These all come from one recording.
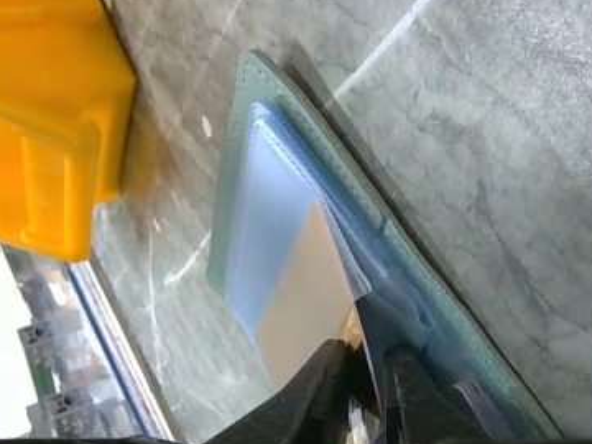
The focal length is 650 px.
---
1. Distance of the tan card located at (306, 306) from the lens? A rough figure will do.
17 centimeters
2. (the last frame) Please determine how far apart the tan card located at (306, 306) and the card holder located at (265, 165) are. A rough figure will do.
4 centimeters
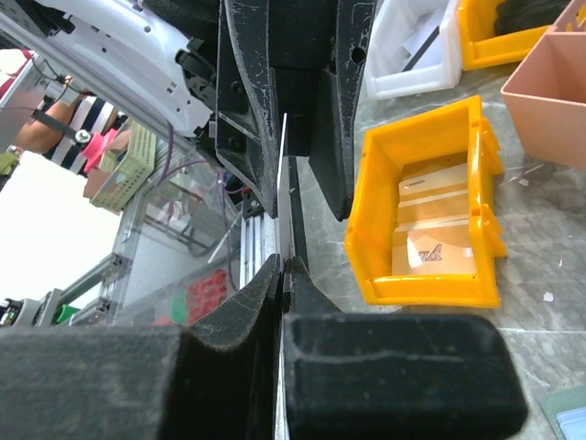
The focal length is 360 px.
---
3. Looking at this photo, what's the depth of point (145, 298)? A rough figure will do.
73 centimeters
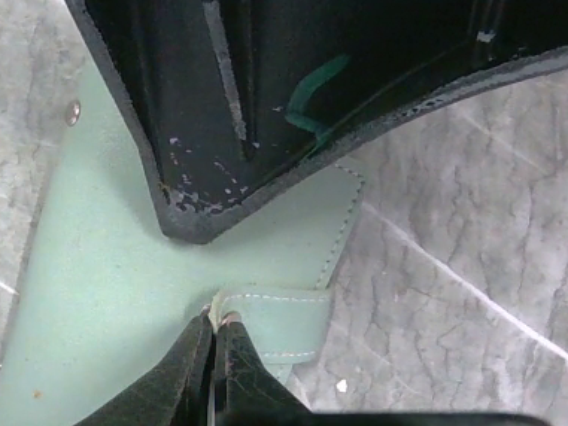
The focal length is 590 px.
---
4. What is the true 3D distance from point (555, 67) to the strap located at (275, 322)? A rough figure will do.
10 centimeters
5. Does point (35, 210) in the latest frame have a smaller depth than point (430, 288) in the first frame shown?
nope
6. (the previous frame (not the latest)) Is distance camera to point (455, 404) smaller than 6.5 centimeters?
yep
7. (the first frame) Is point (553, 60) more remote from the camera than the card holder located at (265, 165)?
nope
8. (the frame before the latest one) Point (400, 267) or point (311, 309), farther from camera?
point (400, 267)
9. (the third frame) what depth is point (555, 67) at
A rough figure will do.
8 centimeters
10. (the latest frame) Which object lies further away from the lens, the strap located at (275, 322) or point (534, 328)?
point (534, 328)
